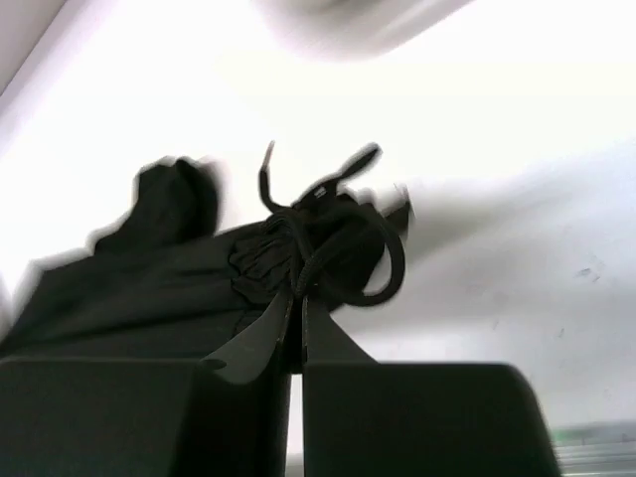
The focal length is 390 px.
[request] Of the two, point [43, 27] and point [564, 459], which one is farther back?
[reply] Looking at point [43, 27] and point [564, 459], the one further back is point [43, 27].
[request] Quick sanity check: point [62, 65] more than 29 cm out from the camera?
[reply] yes
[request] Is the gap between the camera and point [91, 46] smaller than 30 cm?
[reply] no
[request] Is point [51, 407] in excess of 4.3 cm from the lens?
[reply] no
